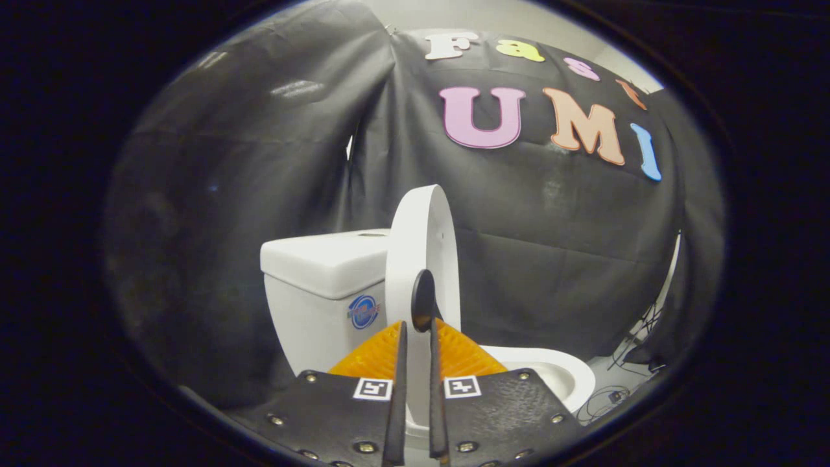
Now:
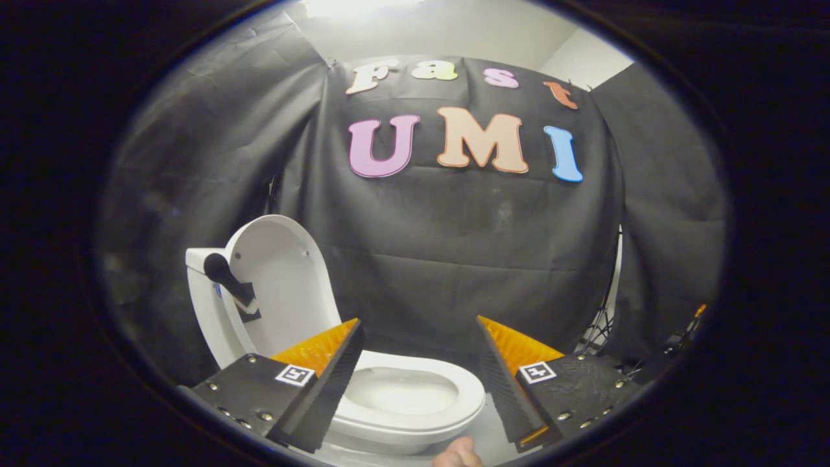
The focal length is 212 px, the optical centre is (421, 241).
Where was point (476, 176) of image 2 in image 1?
[583, 162]
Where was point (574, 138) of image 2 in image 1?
[652, 138]
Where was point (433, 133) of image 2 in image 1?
[539, 112]
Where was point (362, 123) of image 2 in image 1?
[456, 89]
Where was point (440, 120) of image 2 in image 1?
[545, 100]
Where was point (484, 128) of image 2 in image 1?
[587, 115]
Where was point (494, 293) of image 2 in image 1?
[590, 281]
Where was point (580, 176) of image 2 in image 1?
[659, 176]
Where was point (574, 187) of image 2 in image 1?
[656, 185]
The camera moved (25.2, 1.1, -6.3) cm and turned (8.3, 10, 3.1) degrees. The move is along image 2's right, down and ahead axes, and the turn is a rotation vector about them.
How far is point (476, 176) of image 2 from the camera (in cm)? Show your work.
In image 1: (583, 162)
Lens distortion: too large to triangulate
Estimated depth ≈ 73.0 cm
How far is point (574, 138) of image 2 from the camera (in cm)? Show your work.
In image 1: (652, 138)
Lens distortion: too large to triangulate
Estimated depth ≈ 67.9 cm
